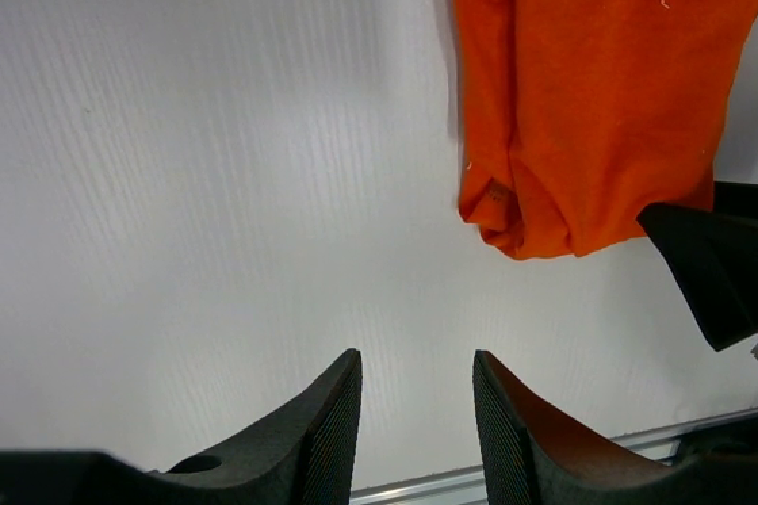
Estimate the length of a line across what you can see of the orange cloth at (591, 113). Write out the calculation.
Actual size ≈ 12.6 cm
Opposite edges: (463, 113), (724, 113)
Apparent size = 724 - 463 = 261 px
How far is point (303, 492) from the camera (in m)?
0.075
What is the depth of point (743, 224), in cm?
23.5
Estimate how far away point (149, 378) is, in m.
0.304
